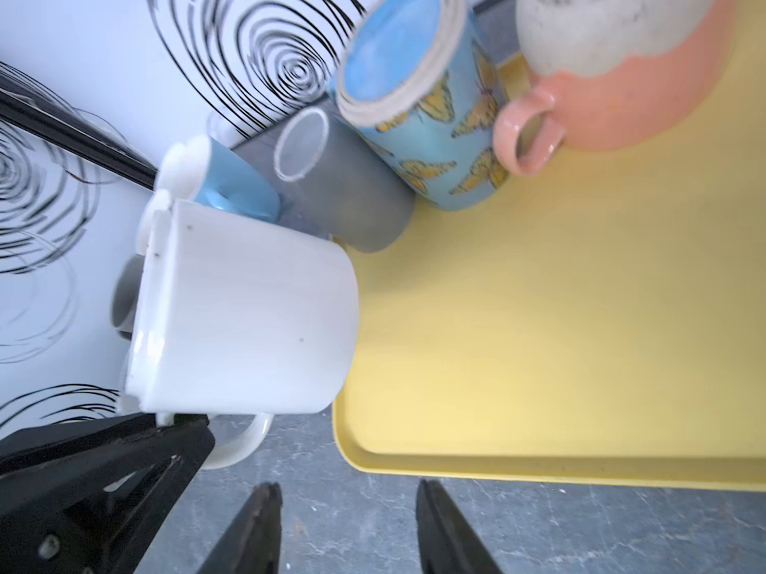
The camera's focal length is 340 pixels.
is the gripper right of the peach mug seen at x=612, y=76
Yes or no?
Answer:
No.
Could you estimate how far the grey mug seen at x=341, y=178 is from the fingertips of the gripper?
Answer:
Approx. 19 cm.
In the wrist camera image, what side-to-side and up-down translation aligns the tool tip with the butterfly mug seen at x=426, y=103?
Answer:
Right by 4 cm, up by 9 cm.
